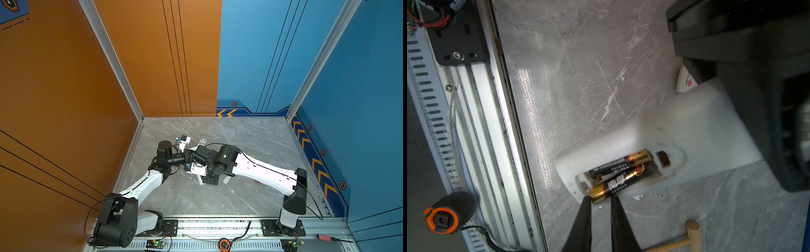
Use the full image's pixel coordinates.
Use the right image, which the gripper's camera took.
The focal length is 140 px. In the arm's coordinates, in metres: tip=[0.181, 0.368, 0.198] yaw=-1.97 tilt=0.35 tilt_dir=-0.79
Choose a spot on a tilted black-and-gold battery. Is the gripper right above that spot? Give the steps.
Tilted black-and-gold battery: at (616, 184)
Spot straight below the gripper: (602, 203)
Error right in the image ≈ 0.008 m
Error up in the image ≈ 0.014 m
Image right, in the arm's axes = (cos(yaw), sin(yaw)) = (cos(-1.97), sin(-1.97)) = (-0.389, -0.921)
Image up, in the arm's axes = (-sin(yaw), cos(yaw)) = (0.921, -0.389)
Move = error right · image right + error up · image up = 0.008 · (-0.389, -0.921) + 0.014 · (0.921, -0.389) = (0.010, -0.013) m
Goal = tip + move = (0.181, 0.368) + (0.010, -0.013) = (0.191, 0.355) m
Distance to move = √(0.010² + (-0.013)²) = 0.016 m
Lined up (within 0.02 m)? 0.016 < 0.02, so yes
